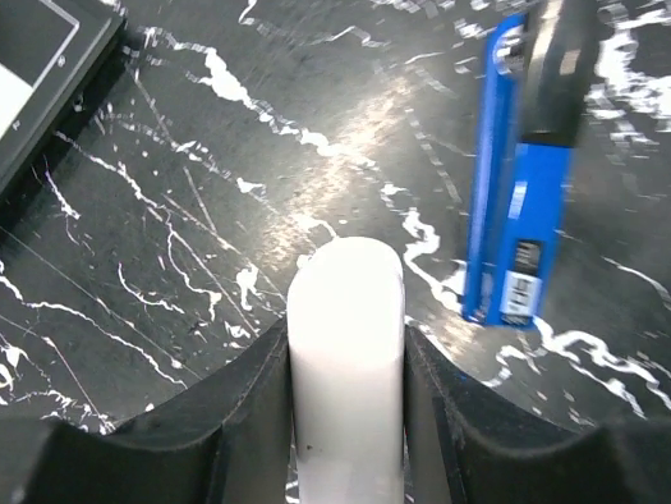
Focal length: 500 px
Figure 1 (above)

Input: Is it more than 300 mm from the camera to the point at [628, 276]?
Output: No.
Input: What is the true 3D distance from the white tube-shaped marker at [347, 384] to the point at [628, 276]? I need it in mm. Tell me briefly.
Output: It comes to 202 mm.
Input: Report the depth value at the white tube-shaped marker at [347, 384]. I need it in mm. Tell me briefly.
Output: Its depth is about 116 mm.
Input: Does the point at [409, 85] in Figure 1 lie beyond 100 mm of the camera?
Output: Yes.
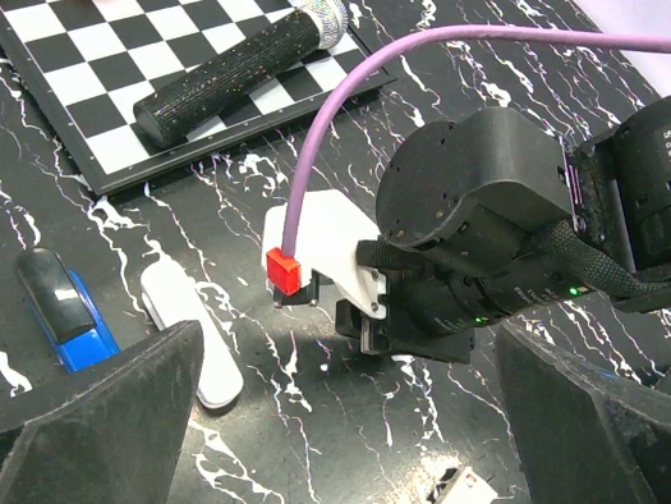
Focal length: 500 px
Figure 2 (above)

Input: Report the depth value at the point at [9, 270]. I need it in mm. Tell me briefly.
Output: That's 366 mm.
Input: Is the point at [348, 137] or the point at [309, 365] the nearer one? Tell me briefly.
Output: That would be the point at [309, 365].
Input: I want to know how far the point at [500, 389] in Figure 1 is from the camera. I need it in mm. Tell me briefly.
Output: I'd say 254 mm.
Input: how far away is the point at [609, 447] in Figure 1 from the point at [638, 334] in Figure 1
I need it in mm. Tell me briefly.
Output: ~263 mm
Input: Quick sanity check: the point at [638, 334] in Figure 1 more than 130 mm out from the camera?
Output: Yes.
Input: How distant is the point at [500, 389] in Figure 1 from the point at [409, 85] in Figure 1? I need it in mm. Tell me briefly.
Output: Around 162 mm, point to point.
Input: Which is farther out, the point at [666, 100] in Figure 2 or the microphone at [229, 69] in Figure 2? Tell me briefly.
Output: The microphone at [229, 69] in Figure 2 sits farther back.
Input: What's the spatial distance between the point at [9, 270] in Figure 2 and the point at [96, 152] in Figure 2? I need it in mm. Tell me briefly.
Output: approx 109 mm
